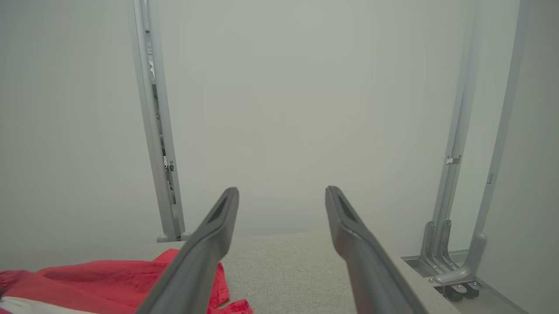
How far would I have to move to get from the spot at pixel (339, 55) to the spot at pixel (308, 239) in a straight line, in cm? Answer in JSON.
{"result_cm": 53.9}

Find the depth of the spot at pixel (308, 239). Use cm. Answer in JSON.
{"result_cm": 48.9}

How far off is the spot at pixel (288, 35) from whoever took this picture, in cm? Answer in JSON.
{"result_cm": 63.3}

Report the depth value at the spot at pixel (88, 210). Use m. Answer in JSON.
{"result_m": 0.673}

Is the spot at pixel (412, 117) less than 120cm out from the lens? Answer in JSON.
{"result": true}

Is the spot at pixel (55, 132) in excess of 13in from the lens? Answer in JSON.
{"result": true}

